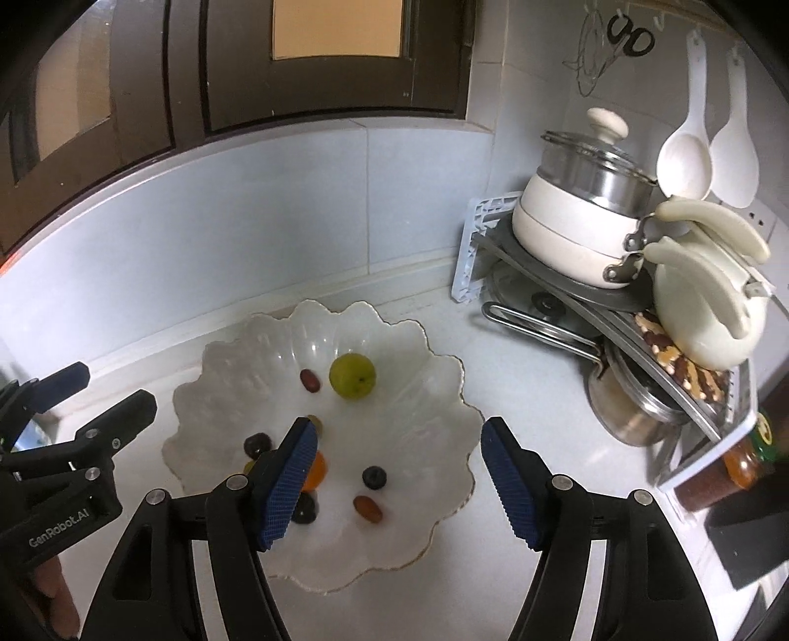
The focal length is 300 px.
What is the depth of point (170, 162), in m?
0.21
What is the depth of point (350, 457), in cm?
27.4
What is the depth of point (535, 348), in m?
0.40
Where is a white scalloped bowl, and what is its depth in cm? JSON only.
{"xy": [444, 380], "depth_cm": 28.6}
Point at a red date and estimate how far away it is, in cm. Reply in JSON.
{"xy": [309, 381], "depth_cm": 32.1}
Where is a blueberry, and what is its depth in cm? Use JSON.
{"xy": [374, 477], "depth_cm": 24.7}
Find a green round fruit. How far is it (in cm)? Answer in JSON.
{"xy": [353, 376], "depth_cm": 29.5}
